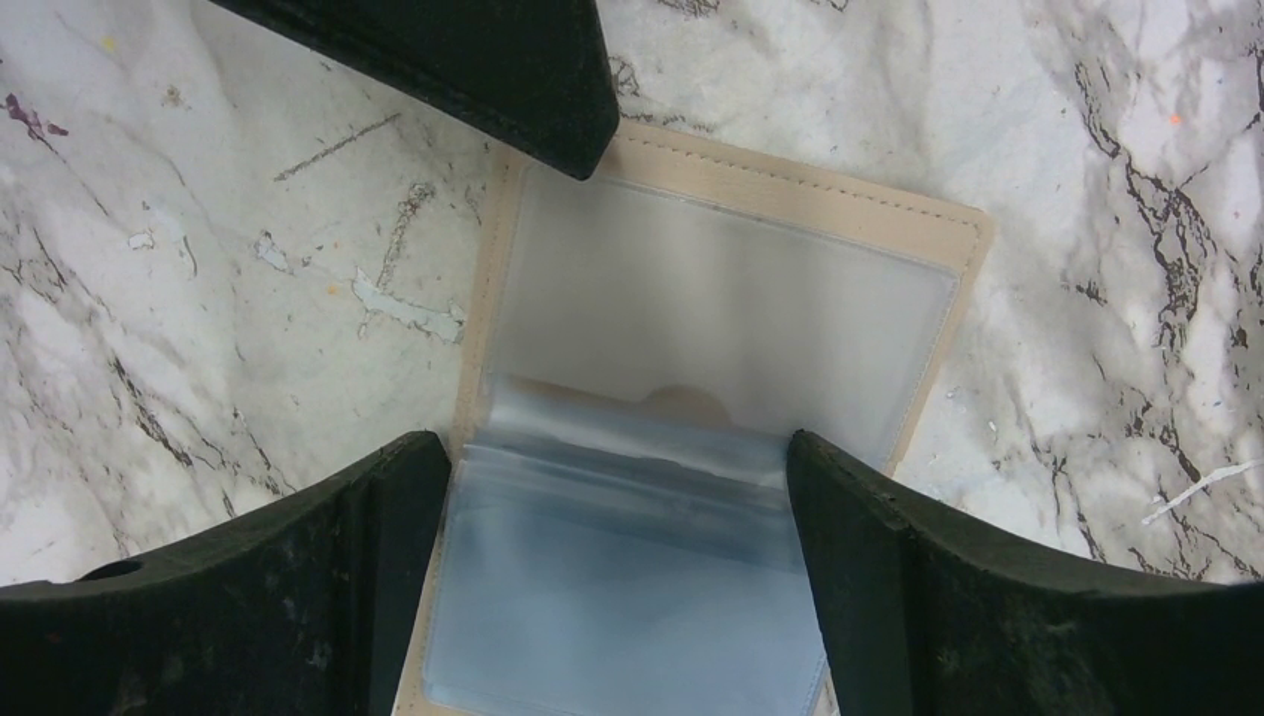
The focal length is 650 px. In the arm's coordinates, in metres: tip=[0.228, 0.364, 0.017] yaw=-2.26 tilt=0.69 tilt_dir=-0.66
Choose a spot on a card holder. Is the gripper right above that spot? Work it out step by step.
Card holder: at (722, 290)
Where the gripper would land: (613, 440)
Offset right in the picture: about 0.025 m
Offset up in the picture: about 0.035 m
Picture right, in the arm's axes = (cos(yaw), sin(yaw)) = (cos(-2.26), sin(-2.26)) = (-0.636, -0.772)
Picture up, in the arm's axes = (-sin(yaw), cos(yaw)) = (0.772, -0.636)
Move = offset right * picture right + offset up * picture up = 0.025 * (-0.636, -0.772) + 0.035 * (0.772, -0.636) = (0.011, -0.042) m
Goal = tip + move = (0.228, 0.364) + (0.011, -0.042) = (0.239, 0.322) m
Length of the move = sqrt(0.011^2 + (-0.042)^2) = 0.043 m
Lined up (within 0.02 m)? 0.043 >= 0.02, so no
